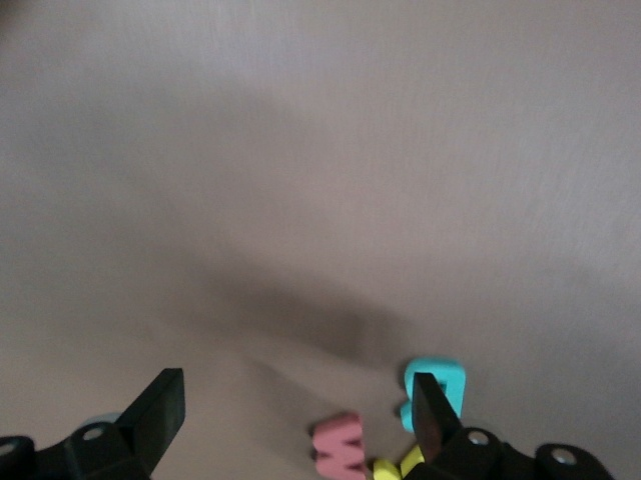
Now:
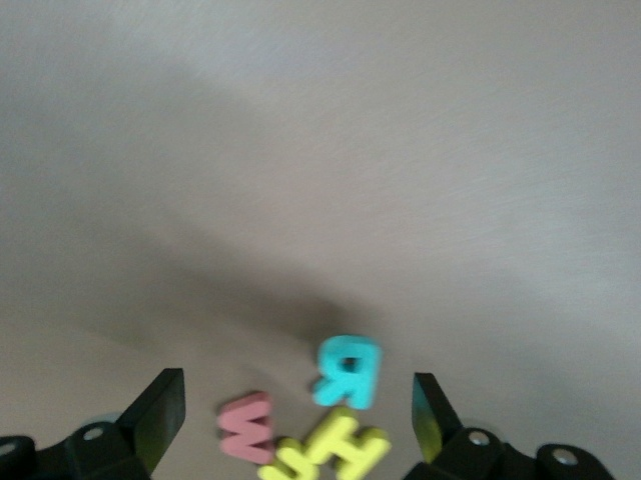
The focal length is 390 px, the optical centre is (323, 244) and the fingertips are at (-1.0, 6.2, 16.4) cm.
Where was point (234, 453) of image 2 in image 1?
[330, 475]
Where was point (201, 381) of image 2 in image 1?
[293, 403]
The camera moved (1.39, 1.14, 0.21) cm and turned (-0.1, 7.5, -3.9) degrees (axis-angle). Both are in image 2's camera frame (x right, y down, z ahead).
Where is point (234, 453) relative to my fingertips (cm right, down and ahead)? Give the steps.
In image 1: (330, 475)
Lens distortion: small
Without the rotation = (330, 475) rotated by (0.1, -7.5, 3.9) degrees = (263, 474)
Shift in x = 263 − 234 = 29 px
Pixels from centre = 263 − 323 = -60 px
Depth = (focal length × move right − pixels from centre × move ahead) ÷ shift = (390 × 1.39 − (-60) × 0.21) ÷ 29 = (542.1 − (-12.6)) ÷ 29 = 554.7 ÷ 29 = 19.1 cm
Right of the camera ≈ -4.4 cm
Down from the camera ≈ 10.4 cm
From the fingertips = (right, down, depth) − fingertips = (-4.4, 10.4, 19.1) − (-1.0, 6.2, 16.4) = (-3.4, 4.2, 2.7) cm
Is that point where the fingertips would close? no
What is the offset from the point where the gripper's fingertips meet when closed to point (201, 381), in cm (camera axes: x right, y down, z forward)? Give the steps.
In image 1: (293, 403)
Lens distortion: small
Without the rotation = (293, 403) rotated by (0.1, -7.5, 3.9) degrees = (230, 401)
Shift in x = 230 − 201 = 29 px
Pixels from centre = 230 − 323 = -93 px
Depth = (focal length × move right − pixels from centre × move ahead) ÷ shift = (390 × 1.39 − (-93) × 0.21) ÷ 29 = (542.1 − (-19.53)) ÷ 29 = 561.63 ÷ 29 = 19.4 cm
Right of the camera = (x − centre x) × depth ÷ focal length = (201 − 323) × 19.4 ÷ 390 = -6.1 cm
Down from the camera = (y − centre y) × depth ÷ focal length = (381 − 244) × 19.4 ÷ 390 = 6.8 cm
From the fingertips = (right, down, depth) − fingertips = (-6.1, 6.8, 19.4) − (-1.0, 6.2, 16.4) = (-5.1, 0.6, 3.0) cm
Is that point where the fingertips would close? no
